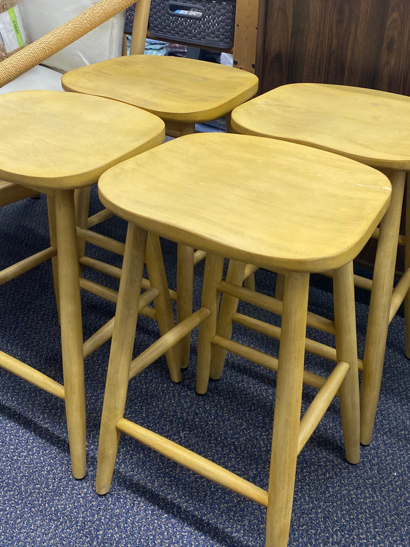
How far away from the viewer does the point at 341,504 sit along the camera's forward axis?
1.14m

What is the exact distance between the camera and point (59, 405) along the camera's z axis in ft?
4.33

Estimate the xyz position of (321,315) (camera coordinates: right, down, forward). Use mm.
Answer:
(300, 105, 1595)

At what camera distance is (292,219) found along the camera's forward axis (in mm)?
776

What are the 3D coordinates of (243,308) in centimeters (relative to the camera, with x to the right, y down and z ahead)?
(10, 9, 161)

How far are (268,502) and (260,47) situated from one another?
1042 millimetres

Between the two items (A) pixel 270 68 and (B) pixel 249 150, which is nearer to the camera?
(B) pixel 249 150

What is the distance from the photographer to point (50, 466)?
1.19m

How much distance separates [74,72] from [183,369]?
2.35 feet

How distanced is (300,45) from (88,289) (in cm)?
76

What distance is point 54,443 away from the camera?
123cm

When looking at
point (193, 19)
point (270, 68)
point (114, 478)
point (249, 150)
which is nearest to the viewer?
point (249, 150)

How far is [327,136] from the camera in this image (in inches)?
40.5

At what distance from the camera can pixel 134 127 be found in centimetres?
106

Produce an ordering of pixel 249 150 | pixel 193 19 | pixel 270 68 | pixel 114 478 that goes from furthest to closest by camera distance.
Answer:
pixel 193 19, pixel 270 68, pixel 114 478, pixel 249 150

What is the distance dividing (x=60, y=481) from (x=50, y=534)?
4.2 inches

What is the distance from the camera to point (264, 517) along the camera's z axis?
1116mm

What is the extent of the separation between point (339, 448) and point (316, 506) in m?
0.15

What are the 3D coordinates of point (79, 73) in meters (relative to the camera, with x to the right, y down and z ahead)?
(-0.28, -0.45, 1.32)

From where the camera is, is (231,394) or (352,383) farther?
(231,394)

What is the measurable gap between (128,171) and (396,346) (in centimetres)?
91

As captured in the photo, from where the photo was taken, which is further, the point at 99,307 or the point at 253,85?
the point at 99,307

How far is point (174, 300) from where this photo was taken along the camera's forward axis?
1.56 meters
